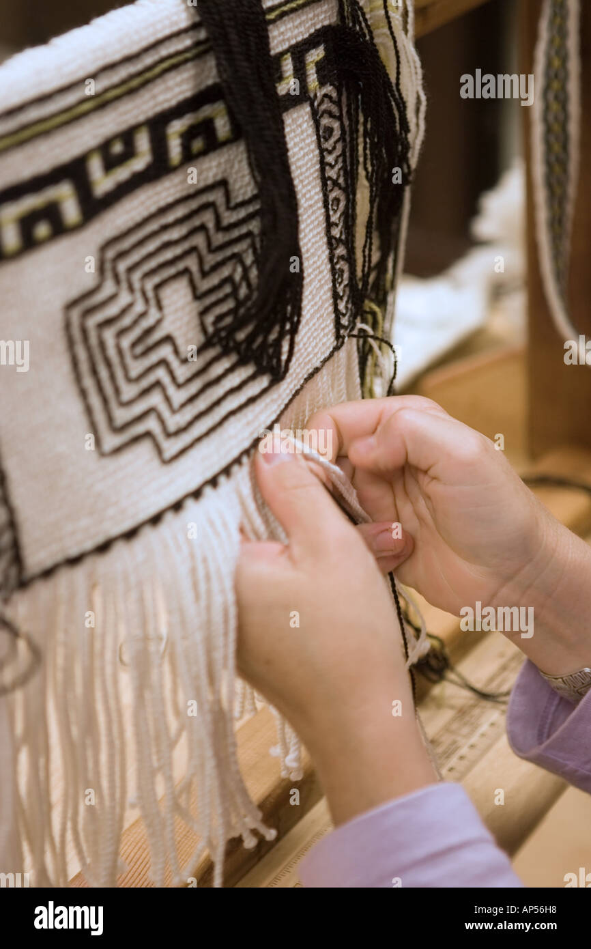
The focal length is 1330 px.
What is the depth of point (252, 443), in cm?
72.0
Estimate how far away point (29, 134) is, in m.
0.596
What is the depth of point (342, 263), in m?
0.807
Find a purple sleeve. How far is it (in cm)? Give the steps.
Position in the image: (411, 846)
Edge pixels: (304, 860), (491, 839)
Apparent size = √((491 - 304)² + (860 - 839)²) = 188 px
Real size ≈ 9.5 cm
Distance = focal length × real size / apparent size = 1330 × 9.5 / 188 = 67.2 cm
